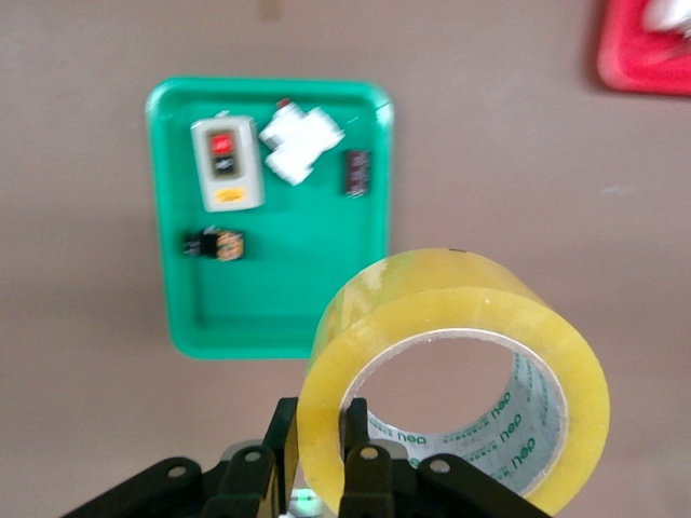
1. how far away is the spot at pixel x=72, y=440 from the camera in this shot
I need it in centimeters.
Approximately 57.8 centimeters.
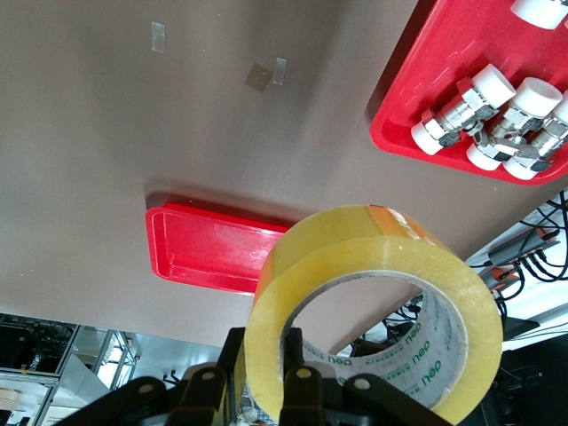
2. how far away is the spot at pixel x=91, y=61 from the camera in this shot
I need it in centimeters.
Approximately 38.8 centimeters.
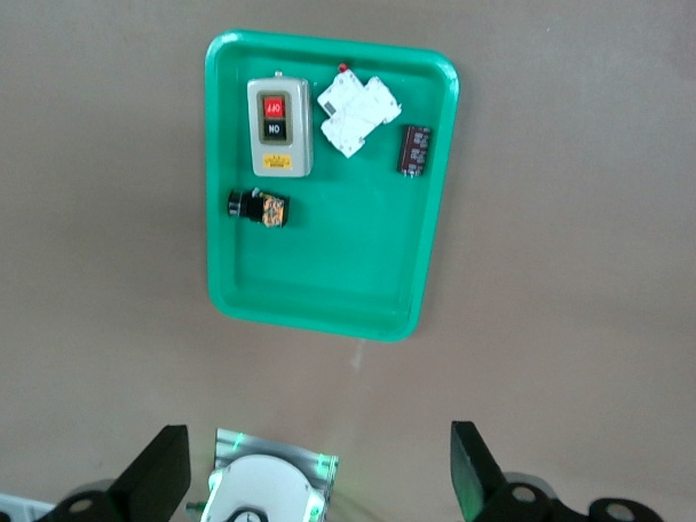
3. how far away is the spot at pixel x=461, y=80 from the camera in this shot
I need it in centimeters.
Approximately 45.8 centimeters.
